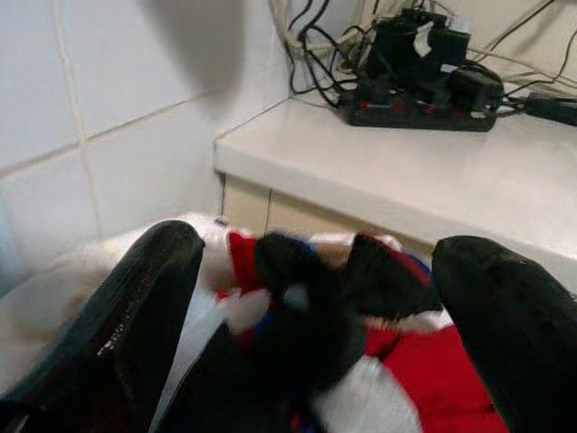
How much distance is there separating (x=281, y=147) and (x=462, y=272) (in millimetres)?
339

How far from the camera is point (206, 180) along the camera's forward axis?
409 millimetres

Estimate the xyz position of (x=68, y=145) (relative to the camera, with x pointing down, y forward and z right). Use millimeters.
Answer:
(-40, 227, -136)

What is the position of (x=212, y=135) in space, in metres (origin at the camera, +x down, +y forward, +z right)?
(-0.080, 0.390, -0.080)

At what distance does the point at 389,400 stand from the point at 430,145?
0.41 metres

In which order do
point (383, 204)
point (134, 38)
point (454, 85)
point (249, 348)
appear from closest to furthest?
1. point (249, 348)
2. point (134, 38)
3. point (383, 204)
4. point (454, 85)

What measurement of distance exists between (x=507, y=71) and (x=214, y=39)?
620mm

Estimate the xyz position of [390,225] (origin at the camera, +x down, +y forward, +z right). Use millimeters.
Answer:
(14, 360, 101)

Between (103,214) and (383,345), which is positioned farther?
(103,214)

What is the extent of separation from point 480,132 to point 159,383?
0.59 m

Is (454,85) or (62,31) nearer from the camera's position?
(62,31)

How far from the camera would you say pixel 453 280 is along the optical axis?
9.0cm

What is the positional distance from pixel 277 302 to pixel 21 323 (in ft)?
0.45

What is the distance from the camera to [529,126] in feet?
1.96

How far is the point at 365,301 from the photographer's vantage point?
0.16 m

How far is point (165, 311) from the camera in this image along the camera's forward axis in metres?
0.08

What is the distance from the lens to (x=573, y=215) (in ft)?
1.22

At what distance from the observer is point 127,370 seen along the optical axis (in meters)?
0.06

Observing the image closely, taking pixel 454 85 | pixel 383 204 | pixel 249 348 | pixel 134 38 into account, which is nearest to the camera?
pixel 249 348

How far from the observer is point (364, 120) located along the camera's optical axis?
487 millimetres

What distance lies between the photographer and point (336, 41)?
0.56 metres

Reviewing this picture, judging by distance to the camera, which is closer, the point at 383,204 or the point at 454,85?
the point at 383,204

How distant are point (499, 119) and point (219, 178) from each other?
18.89 inches
